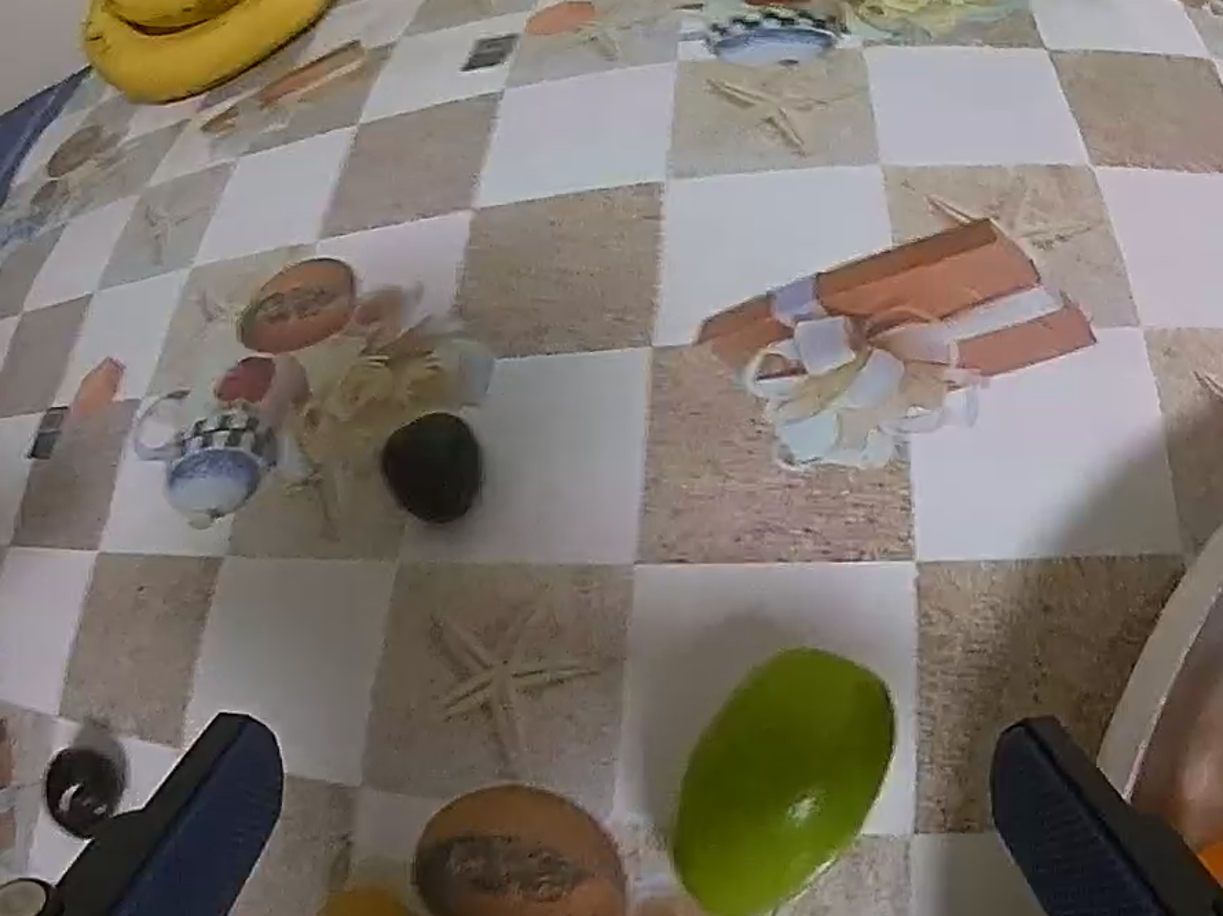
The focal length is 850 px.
Input: Which is more compact in actual size, the green mango at pixel (783, 780) or the dark fruit at pixel (431, 462)?
Output: The dark fruit.
Input: Which direction, right or left, gets the green mango at pixel (783, 780) over to the dark fruit at pixel (431, 462)?
Output: Left.
Input: Does the dark fruit at pixel (431, 462) need to move down or up in the image so that it reaches the green mango at pixel (783, 780)?
Output: Down.
